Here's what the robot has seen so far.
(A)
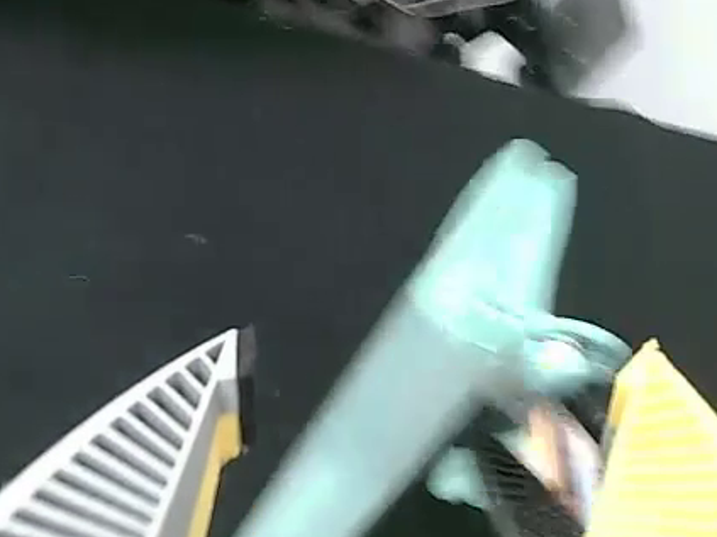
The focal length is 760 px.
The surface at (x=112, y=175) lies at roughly 0.458 meters from the camera.
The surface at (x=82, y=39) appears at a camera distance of 0.513 meters.
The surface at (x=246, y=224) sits 0.459 meters from the camera.
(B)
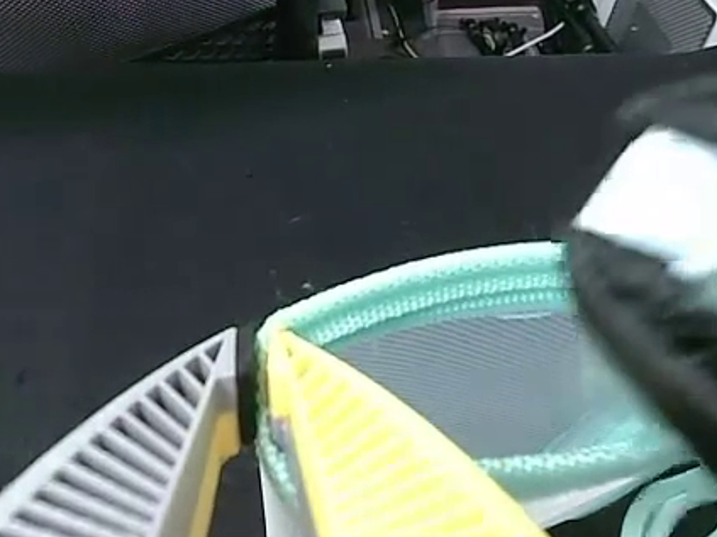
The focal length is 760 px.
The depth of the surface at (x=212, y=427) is 0.119 meters.
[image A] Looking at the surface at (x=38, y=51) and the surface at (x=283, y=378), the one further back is the surface at (x=38, y=51).
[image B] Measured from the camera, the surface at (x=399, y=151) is 0.403 meters away.
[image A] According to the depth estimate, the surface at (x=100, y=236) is 0.432 meters from the camera.
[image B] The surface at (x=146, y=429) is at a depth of 0.109 meters.
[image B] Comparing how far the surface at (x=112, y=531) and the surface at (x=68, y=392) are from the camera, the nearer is the surface at (x=112, y=531).
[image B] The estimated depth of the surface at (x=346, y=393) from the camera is 0.120 meters.
